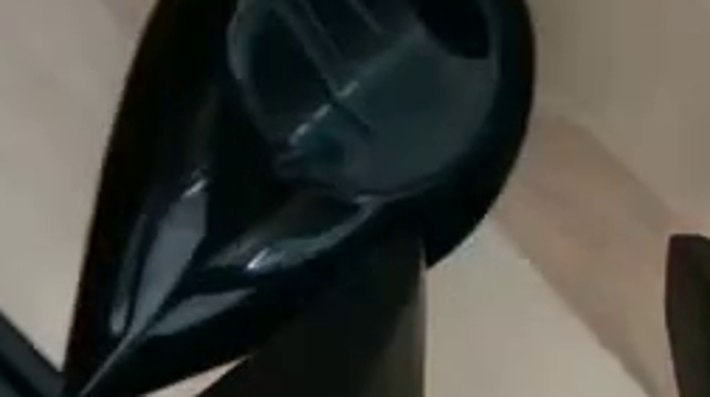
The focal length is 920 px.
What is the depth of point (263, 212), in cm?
12.8
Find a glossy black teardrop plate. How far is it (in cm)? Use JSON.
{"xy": [331, 77], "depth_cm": 12.2}
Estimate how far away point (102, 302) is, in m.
0.130
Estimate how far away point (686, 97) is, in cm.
12.2
